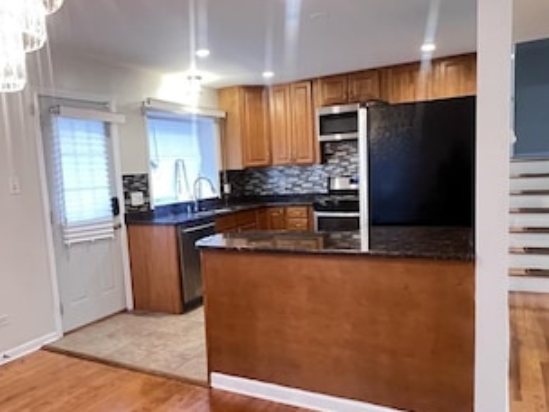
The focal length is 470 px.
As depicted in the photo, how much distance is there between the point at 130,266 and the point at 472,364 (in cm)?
319

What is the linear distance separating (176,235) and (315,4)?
2.21 m

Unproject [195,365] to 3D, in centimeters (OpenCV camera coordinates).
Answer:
(-55, 108, 310)

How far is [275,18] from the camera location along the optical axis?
11.2ft

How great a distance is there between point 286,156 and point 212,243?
10.2 feet

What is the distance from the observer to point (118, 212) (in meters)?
4.33

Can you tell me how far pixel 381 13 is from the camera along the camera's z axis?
11.5 ft

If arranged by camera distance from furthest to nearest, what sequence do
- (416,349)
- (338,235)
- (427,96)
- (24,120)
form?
(427,96), (24,120), (338,235), (416,349)

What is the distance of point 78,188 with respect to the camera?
3925 mm

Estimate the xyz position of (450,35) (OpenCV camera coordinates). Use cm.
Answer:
(143, -142, 424)

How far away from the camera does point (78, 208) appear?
3913mm

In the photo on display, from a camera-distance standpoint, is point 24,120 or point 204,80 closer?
point 24,120

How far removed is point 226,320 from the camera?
276 centimetres

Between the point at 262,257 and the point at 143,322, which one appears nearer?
the point at 262,257

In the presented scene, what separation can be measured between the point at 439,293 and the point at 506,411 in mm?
589

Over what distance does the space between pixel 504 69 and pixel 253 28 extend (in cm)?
203

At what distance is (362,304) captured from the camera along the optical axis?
2.41 meters

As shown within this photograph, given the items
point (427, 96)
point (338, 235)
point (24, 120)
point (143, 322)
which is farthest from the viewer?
point (427, 96)

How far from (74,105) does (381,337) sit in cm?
306

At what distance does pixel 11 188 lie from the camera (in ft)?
10.9

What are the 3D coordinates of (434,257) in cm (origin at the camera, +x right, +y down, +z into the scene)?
(70, 24, 222)

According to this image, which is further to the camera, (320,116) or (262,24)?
(320,116)

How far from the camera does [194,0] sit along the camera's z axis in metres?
2.94
